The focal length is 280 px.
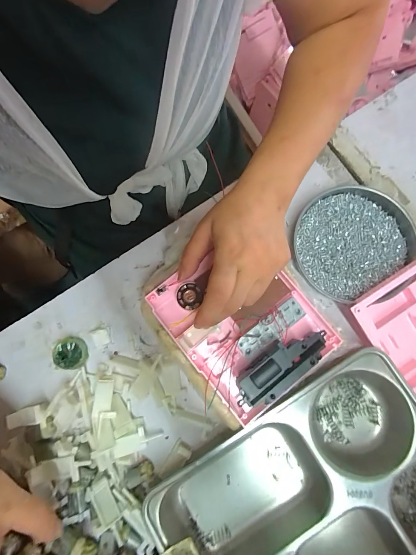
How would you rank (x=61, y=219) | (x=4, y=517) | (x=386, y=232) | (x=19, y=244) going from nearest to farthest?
(x=4, y=517)
(x=386, y=232)
(x=61, y=219)
(x=19, y=244)

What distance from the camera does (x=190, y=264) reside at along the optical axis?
28.0 centimetres

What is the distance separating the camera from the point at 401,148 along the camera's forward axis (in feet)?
1.17

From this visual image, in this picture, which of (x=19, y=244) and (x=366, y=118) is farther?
(x=19, y=244)

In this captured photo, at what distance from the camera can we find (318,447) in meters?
0.28

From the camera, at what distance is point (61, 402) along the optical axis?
29.4cm

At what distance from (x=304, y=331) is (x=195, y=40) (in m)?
0.28

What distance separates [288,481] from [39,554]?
25.1cm

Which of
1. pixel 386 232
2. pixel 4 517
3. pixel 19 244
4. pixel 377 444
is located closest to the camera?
pixel 4 517

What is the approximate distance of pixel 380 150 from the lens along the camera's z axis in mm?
357

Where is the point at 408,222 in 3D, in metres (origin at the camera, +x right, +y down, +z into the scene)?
(0.234, -0.064, 0.331)

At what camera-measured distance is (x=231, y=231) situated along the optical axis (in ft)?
0.82

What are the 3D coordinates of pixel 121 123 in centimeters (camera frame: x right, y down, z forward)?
(-7.0, -12.5, 22.9)

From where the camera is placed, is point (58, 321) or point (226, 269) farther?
point (58, 321)

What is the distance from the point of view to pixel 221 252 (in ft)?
0.81

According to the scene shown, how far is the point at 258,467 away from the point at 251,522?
5.2 centimetres

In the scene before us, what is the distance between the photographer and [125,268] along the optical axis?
0.34 metres

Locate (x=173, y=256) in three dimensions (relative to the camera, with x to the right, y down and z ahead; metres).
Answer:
(-0.039, -0.024, 0.321)

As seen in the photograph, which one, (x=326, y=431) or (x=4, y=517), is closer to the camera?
(x=4, y=517)

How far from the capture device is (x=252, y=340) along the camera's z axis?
28.9 centimetres

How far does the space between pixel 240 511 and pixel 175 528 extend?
0.07 m

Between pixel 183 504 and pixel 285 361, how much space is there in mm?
191

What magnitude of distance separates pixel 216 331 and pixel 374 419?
19.5 cm
